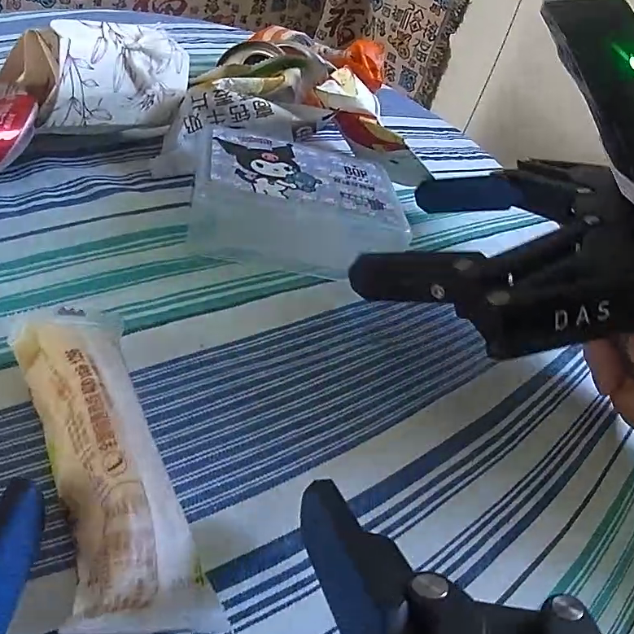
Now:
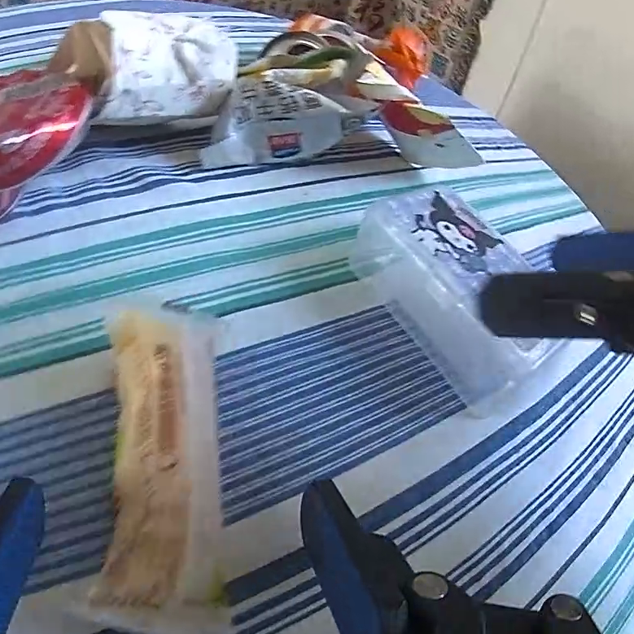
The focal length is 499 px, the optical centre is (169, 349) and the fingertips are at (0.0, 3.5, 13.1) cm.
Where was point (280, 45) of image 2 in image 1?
[236, 55]
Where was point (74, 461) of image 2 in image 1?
[6, 469]
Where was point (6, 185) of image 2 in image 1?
out of view
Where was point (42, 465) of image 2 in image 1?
out of view
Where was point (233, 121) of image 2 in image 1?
[184, 131]
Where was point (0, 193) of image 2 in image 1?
out of view
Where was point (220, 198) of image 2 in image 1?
[168, 207]
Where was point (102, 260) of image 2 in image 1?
[48, 268]
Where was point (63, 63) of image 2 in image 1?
[14, 72]
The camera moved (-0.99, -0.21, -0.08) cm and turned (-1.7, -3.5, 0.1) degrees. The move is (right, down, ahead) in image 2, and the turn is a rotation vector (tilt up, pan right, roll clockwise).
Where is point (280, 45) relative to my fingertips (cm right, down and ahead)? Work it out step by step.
In image 1: (236, 55)
Lens distortion: too large to triangulate
Estimated depth ≈ 25.0 cm
Right of the camera ≈ 6.5 cm
Down from the camera ≈ -18.0 cm
From the fingertips = (right, down, depth) − fingertips = (6.5, -18.0, 25.0) − (0.0, 3.5, 13.1) = (6.5, -21.5, 11.9) cm
Between the fingers? no
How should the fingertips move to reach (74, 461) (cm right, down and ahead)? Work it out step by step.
In image 1: (6, 469)
Lens distortion: too large to triangulate
Estimated depth ≈ 13.6 cm
Right of the camera ≈ -2.7 cm
Down from the camera ≈ 3.2 cm
From the fingertips = (right, down, depth) − fingertips = (-2.7, 3.2, 13.6) − (0.0, 3.5, 13.1) = (-2.7, -0.3, 0.5) cm
Between the fingers? maybe
